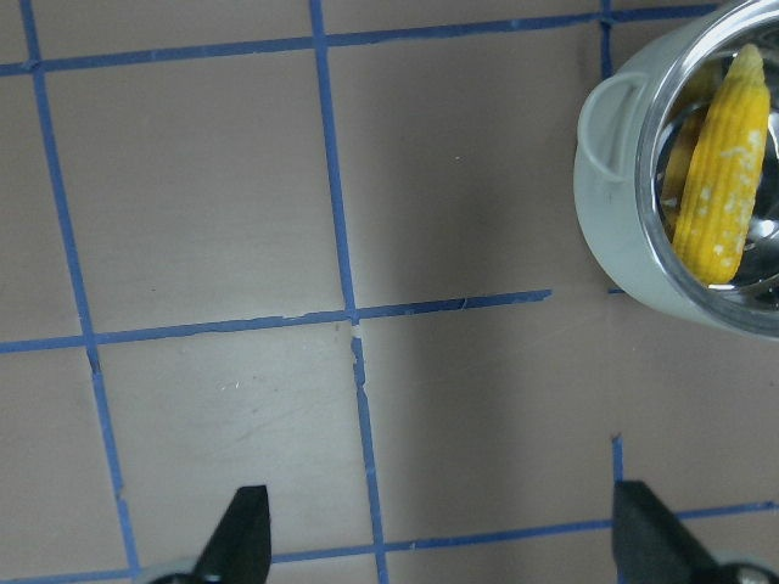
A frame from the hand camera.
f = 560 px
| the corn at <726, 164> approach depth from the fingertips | 28.2cm. |
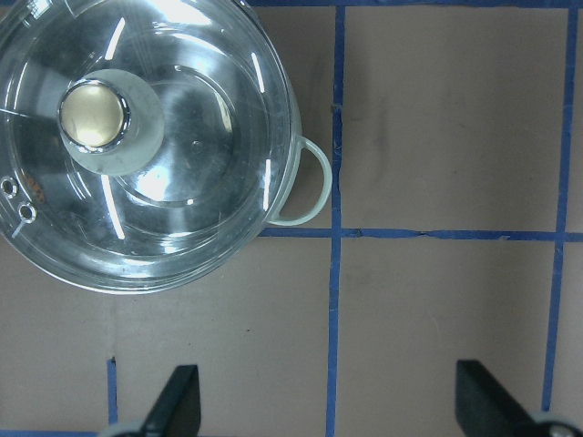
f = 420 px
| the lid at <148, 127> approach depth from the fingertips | 12.6cm. |
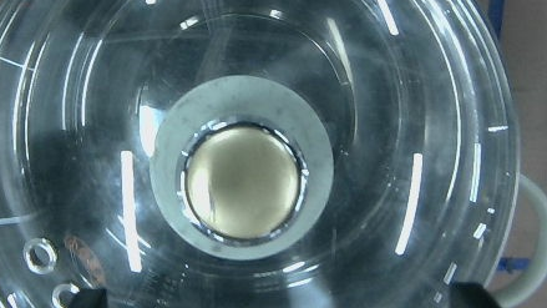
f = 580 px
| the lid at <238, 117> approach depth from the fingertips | 4.4cm. |
